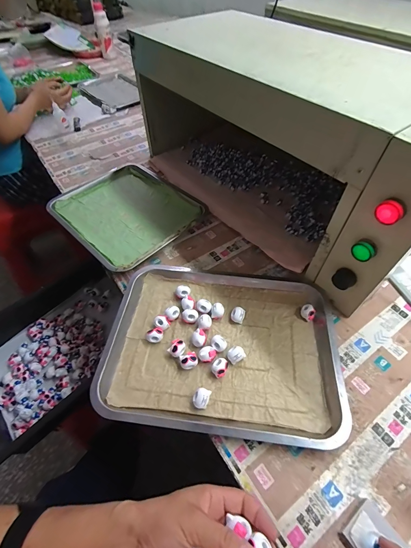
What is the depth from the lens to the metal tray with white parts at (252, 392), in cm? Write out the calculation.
Opposite edges: (92, 380), (352, 417)
Physical size across the view ≈ 41.8 cm
Size in pixels = √((352 − 92)² + (417 − 380)²) = 263 px
Focal length ≈ 270 px
Distance from the camera = focal length × physical size / size in pixels = 270 × 41.8 / 263 = 42.9 cm
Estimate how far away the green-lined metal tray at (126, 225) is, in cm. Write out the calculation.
Opposite edges: (85, 247), (166, 180)
Physical size across the view ≈ 24.5 cm
Size in pixels = √((166 − 85)² + (247 − 180)²) = 105 px
Distance from the camera = focal length × physical size / size in pixels = 270 × 24.5 / 105 = 63.0 cm
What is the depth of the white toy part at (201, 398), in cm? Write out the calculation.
Opposite edges: (205, 388), (197, 409)
Physical size across the view ≈ 3.1 cm
Size in pixels = √((205 − 197)² + (409 − 388)²) = 22 px
Distance from the camera = focal length × physical size / size in pixels = 270 × 3.1 / 22 = 38.0 cm
